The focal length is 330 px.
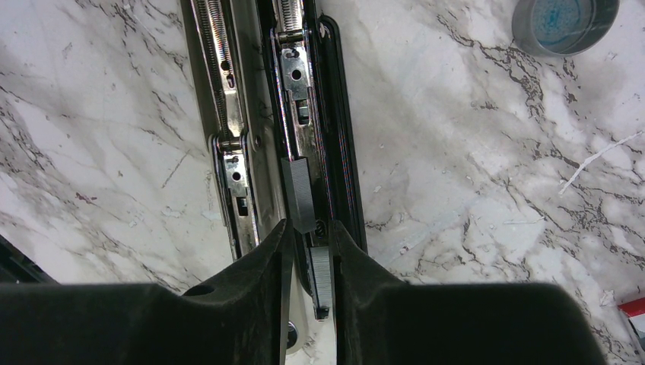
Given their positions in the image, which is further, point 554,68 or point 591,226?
point 591,226

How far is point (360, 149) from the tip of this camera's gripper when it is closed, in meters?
0.050

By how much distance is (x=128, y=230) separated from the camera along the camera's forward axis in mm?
210

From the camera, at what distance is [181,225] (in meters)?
0.204

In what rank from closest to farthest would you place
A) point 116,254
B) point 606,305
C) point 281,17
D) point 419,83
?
point 281,17 < point 419,83 < point 606,305 < point 116,254

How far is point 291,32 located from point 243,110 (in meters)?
0.041

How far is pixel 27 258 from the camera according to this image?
0.757 ft

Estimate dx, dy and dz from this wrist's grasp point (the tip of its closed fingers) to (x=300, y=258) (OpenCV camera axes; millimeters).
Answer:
(-7, 19, 20)

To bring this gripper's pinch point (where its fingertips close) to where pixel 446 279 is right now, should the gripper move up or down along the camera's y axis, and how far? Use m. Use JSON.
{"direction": "down", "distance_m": 0.037}

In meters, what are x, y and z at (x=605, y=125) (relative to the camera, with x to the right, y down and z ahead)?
(0.132, -0.027, 0.153)

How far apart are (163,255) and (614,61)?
26.3 centimetres

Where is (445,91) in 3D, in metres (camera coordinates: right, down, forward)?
(0.058, -0.044, 0.158)

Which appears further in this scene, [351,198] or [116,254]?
[116,254]

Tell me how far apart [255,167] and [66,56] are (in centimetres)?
12.5

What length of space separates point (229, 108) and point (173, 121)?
0.050 metres

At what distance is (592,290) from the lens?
18.2 cm

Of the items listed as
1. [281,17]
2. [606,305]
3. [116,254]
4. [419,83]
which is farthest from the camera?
[116,254]

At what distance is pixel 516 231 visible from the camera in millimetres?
176

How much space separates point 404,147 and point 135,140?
0.496 ft

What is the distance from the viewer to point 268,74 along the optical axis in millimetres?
151

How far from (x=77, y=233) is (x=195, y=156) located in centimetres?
10.7

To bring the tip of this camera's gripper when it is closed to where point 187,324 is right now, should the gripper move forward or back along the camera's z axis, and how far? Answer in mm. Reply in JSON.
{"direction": "back", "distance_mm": 107}

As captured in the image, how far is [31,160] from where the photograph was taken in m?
0.203

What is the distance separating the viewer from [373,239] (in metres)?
0.189

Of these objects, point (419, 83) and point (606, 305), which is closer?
point (419, 83)

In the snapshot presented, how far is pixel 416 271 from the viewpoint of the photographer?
193 millimetres

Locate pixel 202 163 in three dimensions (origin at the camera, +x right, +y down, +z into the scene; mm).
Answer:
(-69, -12, 188)
